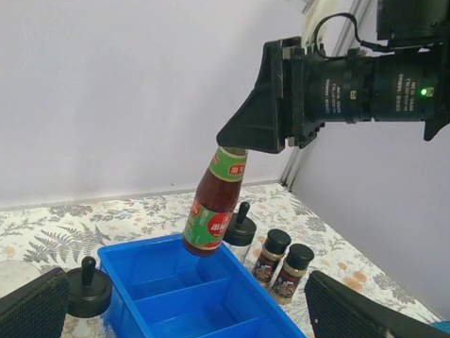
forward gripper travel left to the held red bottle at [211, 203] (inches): 9.9
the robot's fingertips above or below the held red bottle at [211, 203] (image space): below
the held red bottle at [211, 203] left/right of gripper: right
